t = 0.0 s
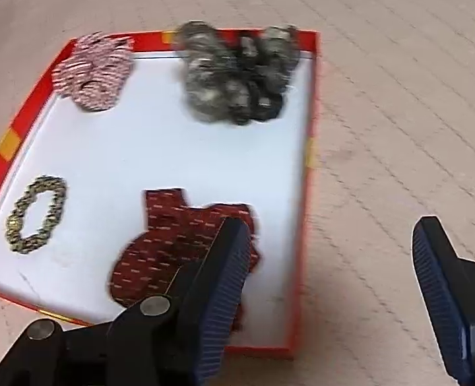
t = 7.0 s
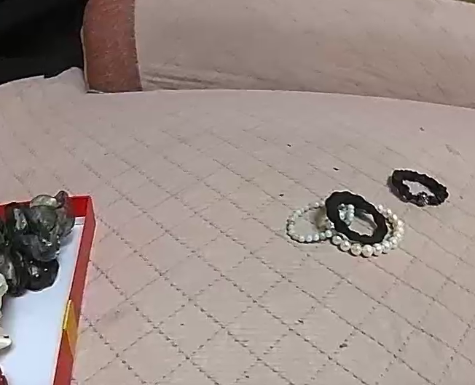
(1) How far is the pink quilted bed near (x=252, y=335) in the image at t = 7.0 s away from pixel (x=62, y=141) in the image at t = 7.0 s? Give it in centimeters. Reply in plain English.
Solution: It comes to 36.0 cm.
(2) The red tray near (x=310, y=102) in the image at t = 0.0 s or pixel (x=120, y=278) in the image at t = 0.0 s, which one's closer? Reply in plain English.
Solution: Pixel (x=120, y=278) in the image at t = 0.0 s is the nearer one.
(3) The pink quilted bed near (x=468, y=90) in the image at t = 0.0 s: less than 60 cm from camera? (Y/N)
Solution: Y
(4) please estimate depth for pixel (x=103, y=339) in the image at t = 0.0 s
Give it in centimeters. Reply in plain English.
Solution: Roughly 8.3 cm.
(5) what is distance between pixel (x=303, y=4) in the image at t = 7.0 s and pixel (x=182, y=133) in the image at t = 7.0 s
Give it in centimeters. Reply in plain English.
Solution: Around 28.6 cm.
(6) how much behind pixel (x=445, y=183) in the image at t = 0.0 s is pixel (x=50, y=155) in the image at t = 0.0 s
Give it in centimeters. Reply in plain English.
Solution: That's about 7.4 cm.
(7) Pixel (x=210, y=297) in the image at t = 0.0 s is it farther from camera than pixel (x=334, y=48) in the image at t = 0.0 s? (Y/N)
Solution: N
